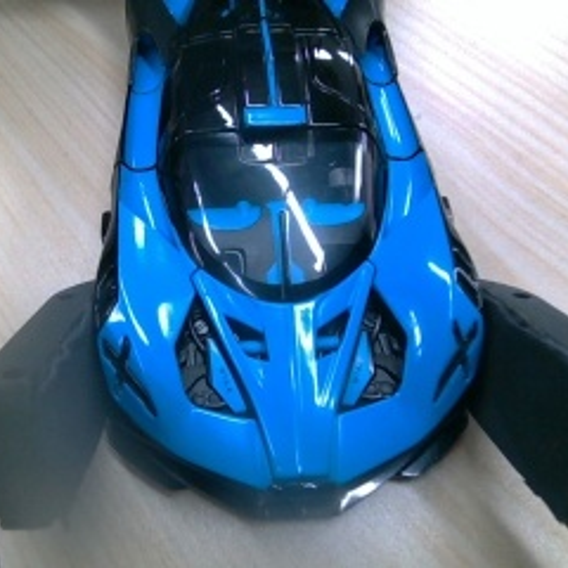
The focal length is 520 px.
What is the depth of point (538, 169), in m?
0.133
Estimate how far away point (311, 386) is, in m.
0.074
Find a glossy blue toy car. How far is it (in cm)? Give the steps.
Position in the image: (287, 318)
Edge pixels: (102, 257), (467, 257)
Apparent size = 467 - 102 = 365 px
True size: about 5.8 cm
Depth = focal length * true size / apparent size = 520 * 5.8 / 365 = 8.3 cm
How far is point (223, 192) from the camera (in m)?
0.084
